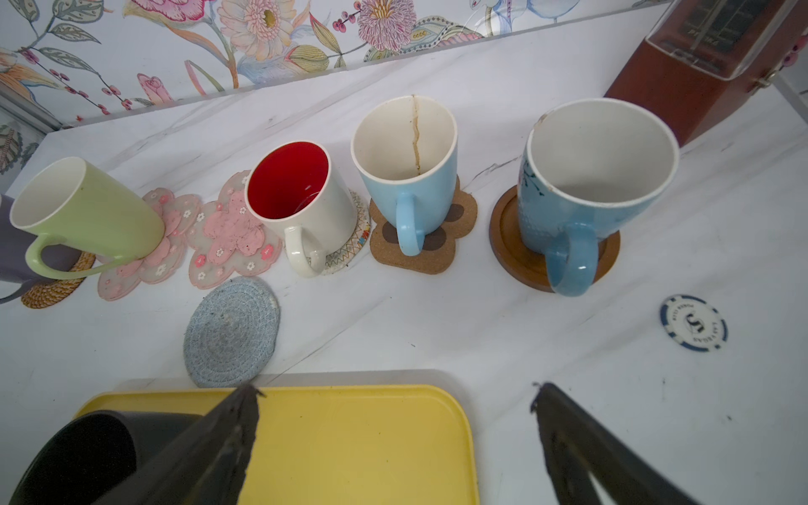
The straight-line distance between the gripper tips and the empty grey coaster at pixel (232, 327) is two hundred sixty-two millimetres.
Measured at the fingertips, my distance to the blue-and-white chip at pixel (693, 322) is two hundred sixty-five millimetres.
